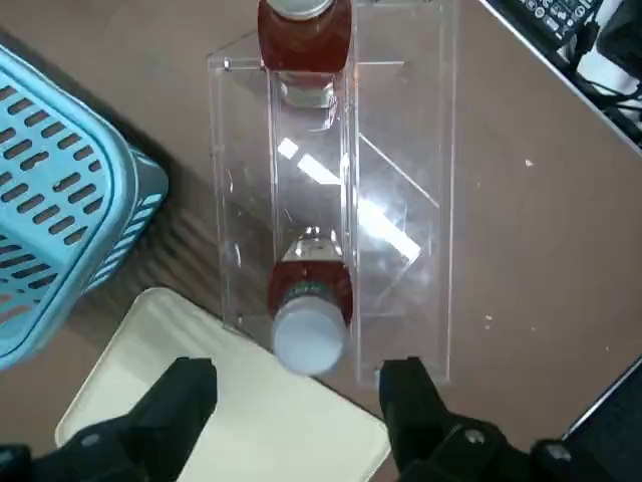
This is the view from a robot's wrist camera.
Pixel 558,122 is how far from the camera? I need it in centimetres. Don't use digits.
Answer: forty-six centimetres
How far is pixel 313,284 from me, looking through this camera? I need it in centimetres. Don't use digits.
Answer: twenty-five centimetres
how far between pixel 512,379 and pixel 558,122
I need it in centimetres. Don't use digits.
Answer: thirty-three centimetres
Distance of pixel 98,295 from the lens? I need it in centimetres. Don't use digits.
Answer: forty-eight centimetres
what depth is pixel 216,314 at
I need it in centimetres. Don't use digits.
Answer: forty-nine centimetres
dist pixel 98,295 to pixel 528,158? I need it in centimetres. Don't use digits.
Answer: fifty-six centimetres
